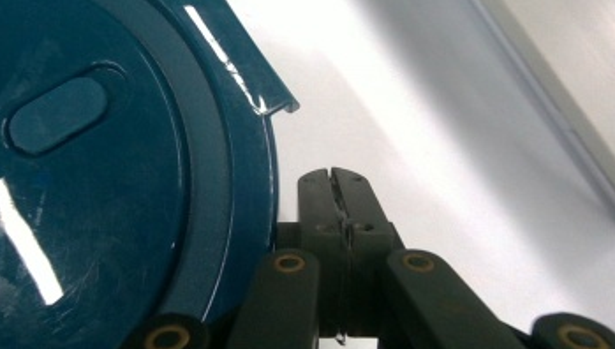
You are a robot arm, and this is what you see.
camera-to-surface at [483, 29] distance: 0.180 m.
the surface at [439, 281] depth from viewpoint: 0.067 m.
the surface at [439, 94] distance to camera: 0.173 m.
